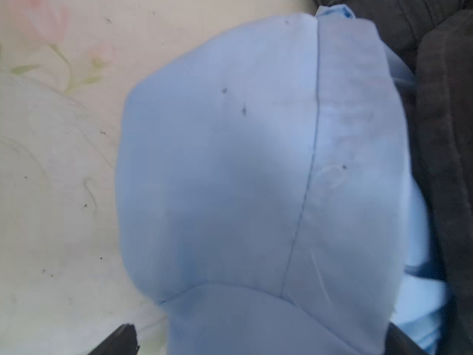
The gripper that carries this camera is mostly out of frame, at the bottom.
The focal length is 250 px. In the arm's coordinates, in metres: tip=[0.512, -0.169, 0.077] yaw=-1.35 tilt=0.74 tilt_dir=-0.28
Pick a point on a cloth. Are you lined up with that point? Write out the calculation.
Cloth: pixel (283, 109)
Spot straight below the gripper: (256, 341)
Error right in the picture ≈ -0.002 m
Error up in the picture ≈ 0.073 m
Picture right, in the arm's axes = (cos(yaw), sin(yaw)) = (cos(-1.35), sin(-1.35)) = (0.219, -0.976)
Picture up, in the arm's axes = (-sin(yaw), cos(yaw)) = (0.976, 0.219)
Move = error right × picture right + error up × picture up = -0.002 × (0.219, -0.976) + 0.073 × (0.976, 0.219) = (0.071, 0.018) m
New position = tip + move = (0.512, -0.169) + (0.071, 0.018) = (0.583, -0.151) m
Length of the move = √(0.071² + 0.018²) = 0.073 m
Lined up (within 0.02 m)? 0.073 ≥ 0.02, so no
